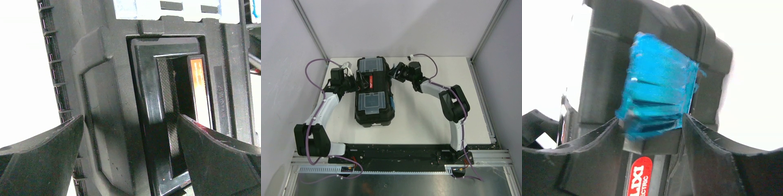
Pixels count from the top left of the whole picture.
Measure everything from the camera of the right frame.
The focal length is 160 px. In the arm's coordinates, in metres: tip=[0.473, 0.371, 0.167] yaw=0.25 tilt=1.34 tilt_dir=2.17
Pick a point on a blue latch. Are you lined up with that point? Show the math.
Blue latch: pixel (658, 94)
Going straight down, the gripper lands at: (653, 117)
Offset right in the picture ≈ 0.008 m
Offset up in the picture ≈ 0.022 m
Picture right, in the arm's axes = (cos(yaw), sin(yaw)) = (cos(0.25), sin(0.25)) = (0.969, 0.247)
Picture up, in the arm's axes = (-sin(yaw), cos(yaw)) = (-0.247, 0.969)
Move = offset right × picture right + offset up × picture up = 0.008 × (0.969, 0.247) + 0.022 × (-0.247, 0.969) = (0.002, 0.023) m
New position = tip + move = (0.473, 0.371) + (0.002, 0.023) = (0.475, 0.394) m
Distance to move = √(0.002² + 0.023²) = 0.023 m
Lined up (within 0.02 m)? 0.023 ≥ 0.02, so no
